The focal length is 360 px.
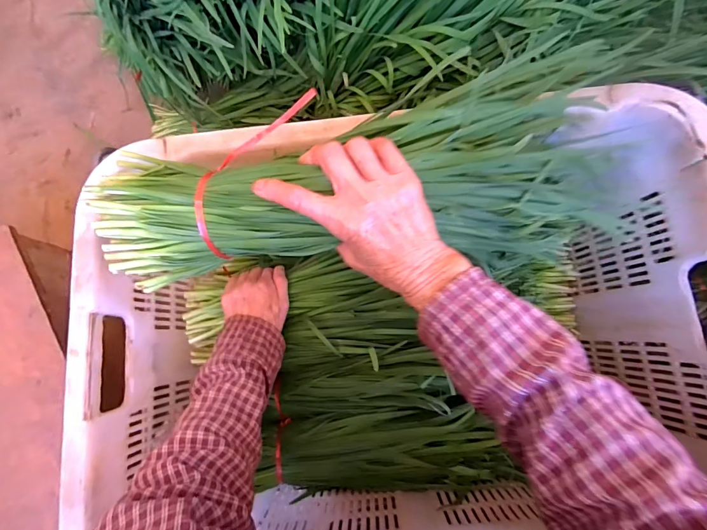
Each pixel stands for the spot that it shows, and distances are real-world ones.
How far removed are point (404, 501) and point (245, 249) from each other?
0.388m

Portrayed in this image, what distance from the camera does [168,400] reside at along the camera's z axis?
0.479 m

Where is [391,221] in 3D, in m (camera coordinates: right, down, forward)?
(0.029, -0.033, 0.273)

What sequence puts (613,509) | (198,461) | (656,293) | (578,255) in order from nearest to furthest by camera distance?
(613,509) → (198,461) → (656,293) → (578,255)

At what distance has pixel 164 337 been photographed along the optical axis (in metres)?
0.492

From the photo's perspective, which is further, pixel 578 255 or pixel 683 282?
pixel 578 255

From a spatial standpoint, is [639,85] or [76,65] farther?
[76,65]

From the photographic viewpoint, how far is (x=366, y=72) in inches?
18.92

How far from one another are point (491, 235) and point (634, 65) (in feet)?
1.120

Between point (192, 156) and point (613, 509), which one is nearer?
point (613, 509)

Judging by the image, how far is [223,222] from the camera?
31.5cm

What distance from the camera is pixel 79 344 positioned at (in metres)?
0.368

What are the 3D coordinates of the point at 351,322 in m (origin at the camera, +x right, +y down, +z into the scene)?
(-0.002, 0.080, 0.504)

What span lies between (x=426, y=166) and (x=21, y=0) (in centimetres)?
113.8

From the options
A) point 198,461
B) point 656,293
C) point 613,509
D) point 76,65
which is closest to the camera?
point 613,509

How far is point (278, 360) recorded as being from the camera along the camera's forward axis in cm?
47.1

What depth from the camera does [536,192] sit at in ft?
0.992

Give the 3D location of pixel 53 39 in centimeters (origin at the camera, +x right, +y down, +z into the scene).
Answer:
(-70.4, -53.1, 85.5)

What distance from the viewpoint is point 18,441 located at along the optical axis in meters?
0.439

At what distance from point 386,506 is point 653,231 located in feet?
1.556

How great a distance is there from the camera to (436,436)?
473 millimetres

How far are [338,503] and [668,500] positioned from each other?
1.294ft

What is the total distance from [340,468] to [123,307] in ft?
1.122
